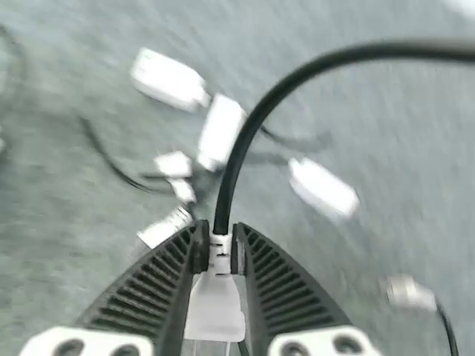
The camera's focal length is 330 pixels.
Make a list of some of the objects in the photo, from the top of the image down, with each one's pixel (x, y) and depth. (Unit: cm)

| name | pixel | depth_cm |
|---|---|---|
| white plastic adapter | [159, 76] | 27.2 |
| white plastic adapter | [225, 119] | 26.4 |
| white plastic adapter | [175, 164] | 26.0 |
| white plastic adapter | [324, 191] | 27.0 |
| white paper tag | [155, 234] | 25.2 |

